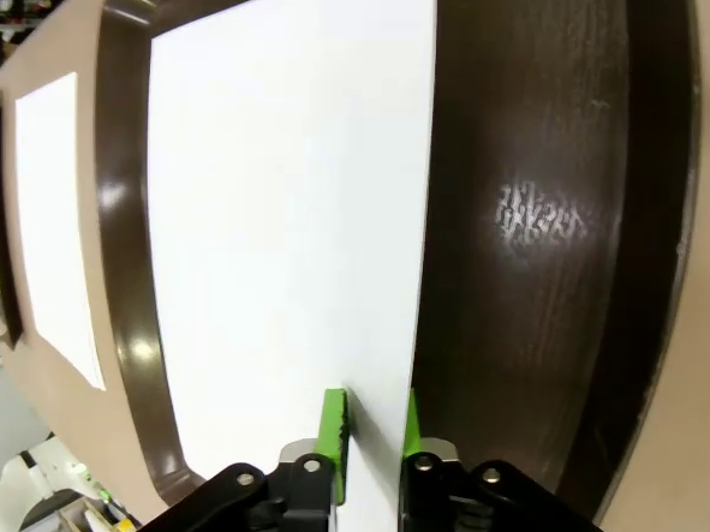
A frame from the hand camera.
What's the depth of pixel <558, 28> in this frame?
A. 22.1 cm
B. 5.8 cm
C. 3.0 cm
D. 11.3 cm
D
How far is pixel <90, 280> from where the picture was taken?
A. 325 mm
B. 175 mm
A
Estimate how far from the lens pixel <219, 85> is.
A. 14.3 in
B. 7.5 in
B
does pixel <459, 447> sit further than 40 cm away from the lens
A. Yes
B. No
B
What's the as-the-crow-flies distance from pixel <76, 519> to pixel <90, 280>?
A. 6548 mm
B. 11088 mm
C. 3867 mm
C
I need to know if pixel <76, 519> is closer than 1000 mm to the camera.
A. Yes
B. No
B
